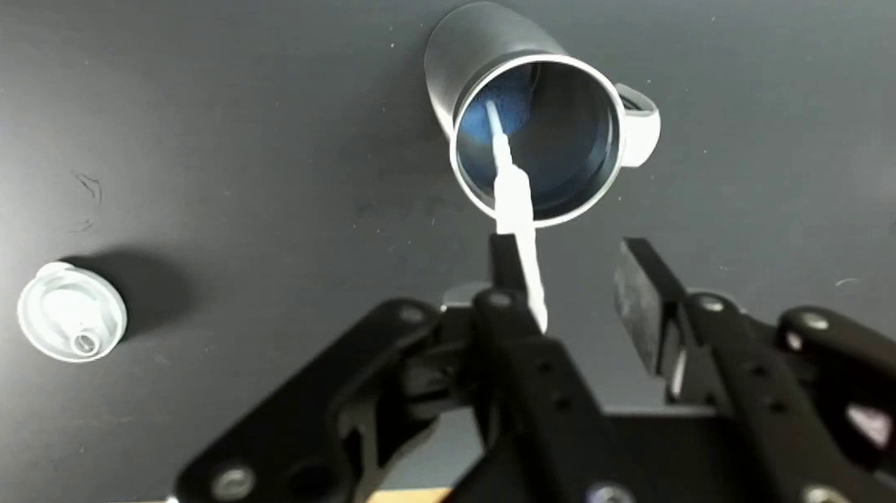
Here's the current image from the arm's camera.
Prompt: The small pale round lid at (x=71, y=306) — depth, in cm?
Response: Somewhere near 53.9 centimetres.

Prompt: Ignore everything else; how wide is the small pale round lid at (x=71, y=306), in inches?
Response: Around 3.6 inches across.

